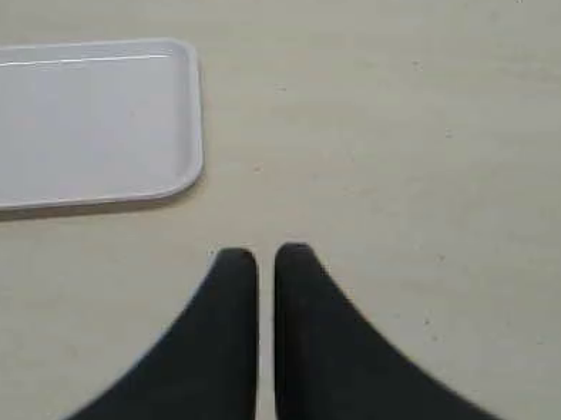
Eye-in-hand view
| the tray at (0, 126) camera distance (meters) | 0.46 |
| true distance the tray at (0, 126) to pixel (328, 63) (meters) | 0.24 |
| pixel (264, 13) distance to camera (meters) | 0.60 |
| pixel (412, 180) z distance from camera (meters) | 0.43 |
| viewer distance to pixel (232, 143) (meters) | 0.45 |
